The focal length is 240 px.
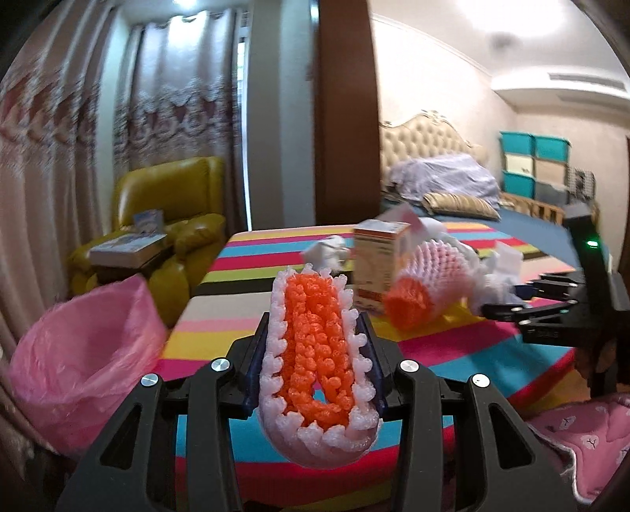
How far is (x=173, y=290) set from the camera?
87.2cm

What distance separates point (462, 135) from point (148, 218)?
3.204 m

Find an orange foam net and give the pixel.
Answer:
[317, 355]

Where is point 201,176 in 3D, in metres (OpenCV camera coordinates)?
(-0.756, -0.549, 1.397)

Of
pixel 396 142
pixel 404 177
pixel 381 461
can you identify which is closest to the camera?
pixel 381 461

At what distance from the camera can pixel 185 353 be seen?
21.0cm

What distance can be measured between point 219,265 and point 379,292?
30.0cm

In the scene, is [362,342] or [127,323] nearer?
[362,342]

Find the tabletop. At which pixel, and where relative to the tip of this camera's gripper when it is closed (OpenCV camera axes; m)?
[453,357], offset (0.133, 0.059, 0.066)

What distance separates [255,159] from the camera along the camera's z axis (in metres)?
1.533

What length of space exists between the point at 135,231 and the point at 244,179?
87.5cm

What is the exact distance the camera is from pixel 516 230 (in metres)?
1.101

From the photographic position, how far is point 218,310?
28.9 cm

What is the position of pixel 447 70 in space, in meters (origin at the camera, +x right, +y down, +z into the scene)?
(1.610, -2.348, 1.972)

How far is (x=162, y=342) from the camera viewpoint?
21.6 cm

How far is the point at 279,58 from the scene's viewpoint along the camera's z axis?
127.9 cm

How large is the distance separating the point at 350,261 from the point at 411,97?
253.2 centimetres

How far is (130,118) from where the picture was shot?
1238 mm

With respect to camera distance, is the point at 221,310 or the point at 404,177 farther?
the point at 404,177
